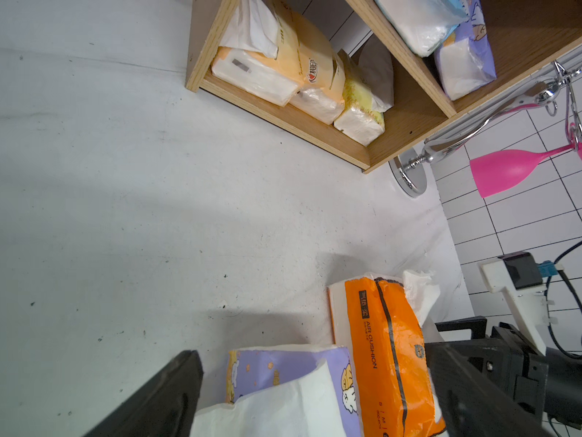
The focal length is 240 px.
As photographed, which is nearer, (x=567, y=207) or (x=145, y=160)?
(x=145, y=160)

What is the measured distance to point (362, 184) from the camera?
17.36 inches

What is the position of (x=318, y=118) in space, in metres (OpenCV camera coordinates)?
(0.043, -0.142, 0.369)

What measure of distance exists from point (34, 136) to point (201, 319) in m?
0.17

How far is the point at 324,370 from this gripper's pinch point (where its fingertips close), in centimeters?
9.6

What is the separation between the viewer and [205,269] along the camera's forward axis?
8.81 inches

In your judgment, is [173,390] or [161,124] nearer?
[173,390]

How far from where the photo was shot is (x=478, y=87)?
298mm

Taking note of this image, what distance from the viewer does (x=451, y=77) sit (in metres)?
0.28

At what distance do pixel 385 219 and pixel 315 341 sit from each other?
0.27 m

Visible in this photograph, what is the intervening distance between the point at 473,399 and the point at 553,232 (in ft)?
2.51

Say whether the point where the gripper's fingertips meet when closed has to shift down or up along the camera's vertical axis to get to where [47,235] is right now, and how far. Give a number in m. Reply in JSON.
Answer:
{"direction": "up", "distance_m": 0.041}

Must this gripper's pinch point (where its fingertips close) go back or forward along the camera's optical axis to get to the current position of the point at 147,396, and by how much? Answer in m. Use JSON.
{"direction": "back", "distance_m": 0.022}

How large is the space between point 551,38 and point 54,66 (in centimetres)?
49.1

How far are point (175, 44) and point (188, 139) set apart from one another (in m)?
0.11

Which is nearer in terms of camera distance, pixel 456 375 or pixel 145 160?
pixel 456 375

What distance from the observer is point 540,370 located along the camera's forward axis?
0.661 ft

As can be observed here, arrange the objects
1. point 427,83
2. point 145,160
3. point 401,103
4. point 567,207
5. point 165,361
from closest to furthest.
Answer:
point 165,361, point 145,160, point 427,83, point 401,103, point 567,207

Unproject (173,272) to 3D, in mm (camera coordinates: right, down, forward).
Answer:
(-95, 41, 208)

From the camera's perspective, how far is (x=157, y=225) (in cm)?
21.2

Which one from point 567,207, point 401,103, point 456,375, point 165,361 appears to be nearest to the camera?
point 456,375

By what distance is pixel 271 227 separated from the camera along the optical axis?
0.929 feet

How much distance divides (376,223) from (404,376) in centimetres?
25.4

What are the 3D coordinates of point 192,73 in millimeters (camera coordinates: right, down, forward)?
(-98, -137, 257)

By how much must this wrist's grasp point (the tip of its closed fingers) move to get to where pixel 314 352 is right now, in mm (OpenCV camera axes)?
(11, 46, 93)

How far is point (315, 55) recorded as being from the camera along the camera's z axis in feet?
1.05

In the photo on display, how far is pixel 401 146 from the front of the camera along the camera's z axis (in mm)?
393
